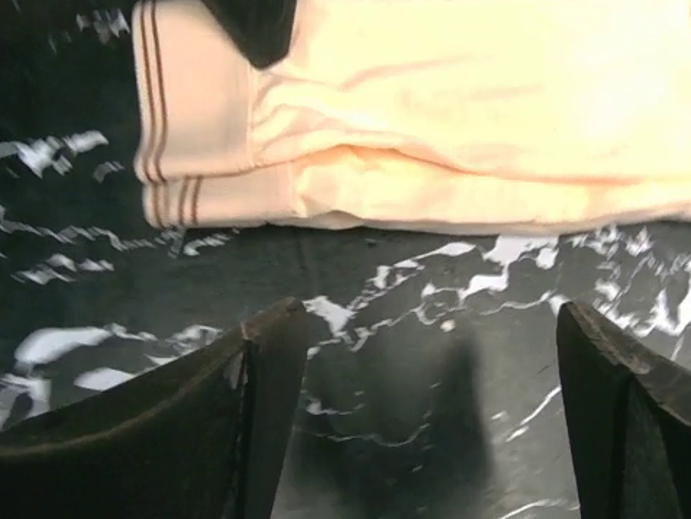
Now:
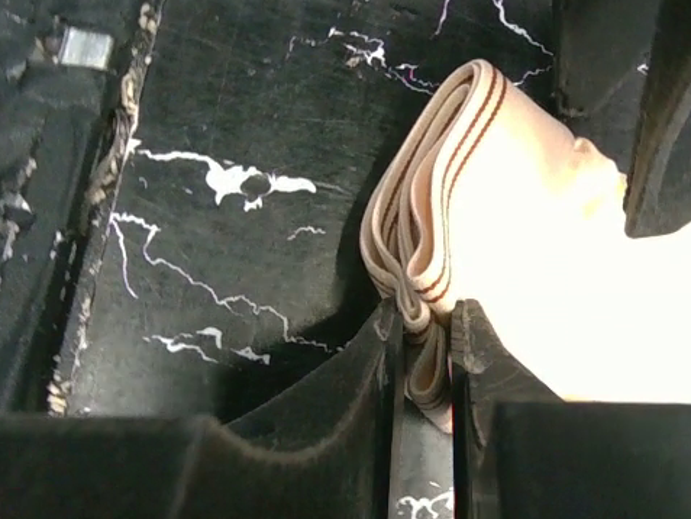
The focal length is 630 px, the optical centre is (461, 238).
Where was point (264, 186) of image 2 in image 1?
[68, 153]
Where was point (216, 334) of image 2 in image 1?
[68, 261]
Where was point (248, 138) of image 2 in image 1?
[42, 121]
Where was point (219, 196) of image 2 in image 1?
[38, 171]
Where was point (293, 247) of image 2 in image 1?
[103, 184]
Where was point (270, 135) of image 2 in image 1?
[57, 114]
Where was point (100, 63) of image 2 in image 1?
out of view
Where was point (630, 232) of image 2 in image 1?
[276, 63]
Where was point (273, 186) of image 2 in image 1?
[74, 150]
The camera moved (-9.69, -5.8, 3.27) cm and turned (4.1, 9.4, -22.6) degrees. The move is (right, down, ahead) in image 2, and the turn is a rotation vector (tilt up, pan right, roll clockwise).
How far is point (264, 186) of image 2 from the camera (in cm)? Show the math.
Match in image 1: (68, 153)
Lens distortion: small
With the camera's turn undone = (68, 153) rotated by (-4.1, -9.4, 22.6) degrees = (-18, 10)
Shift in x = -18 − 264 = -282 px
Pixels from centre = -18 − 461 = -479 px
Depth = (focal length × move right − pixels from centre × move ahead) / shift = (630 × (-9.69) − (-479) × 3.27) / (-282) = (-6104.7 − (-1566.33)) / (-282) = -4538.37 / (-282) = 16.1 cm
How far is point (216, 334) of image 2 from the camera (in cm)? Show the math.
Match in image 1: (68, 261)
Lens distortion: small
With the camera's turn undone = (68, 261) rotated by (-4.1, -9.4, 22.6) degrees = (-73, 117)
Shift in x = -73 − 216 = -289 px
Pixels from centre = -73 − 461 = -534 px
Depth = (focal length × move right − pixels from centre × move ahead) / shift = (630 × (-9.69) − (-534) × 3.27) / (-289) = (-6104.7 − (-1746.18)) / (-289) = -4358.52 / (-289) = 15.1 cm
